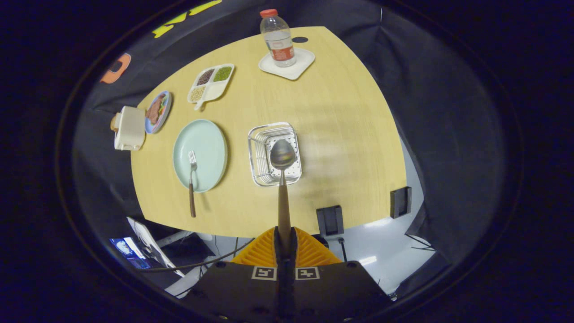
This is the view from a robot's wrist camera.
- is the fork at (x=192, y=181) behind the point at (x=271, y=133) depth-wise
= yes
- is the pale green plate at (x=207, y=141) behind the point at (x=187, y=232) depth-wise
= no
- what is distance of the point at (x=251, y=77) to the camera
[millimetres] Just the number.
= 328
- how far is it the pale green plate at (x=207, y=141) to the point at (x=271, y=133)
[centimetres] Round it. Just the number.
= 20
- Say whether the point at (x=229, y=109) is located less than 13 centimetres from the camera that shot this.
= no
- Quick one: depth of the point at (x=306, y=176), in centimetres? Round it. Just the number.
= 30
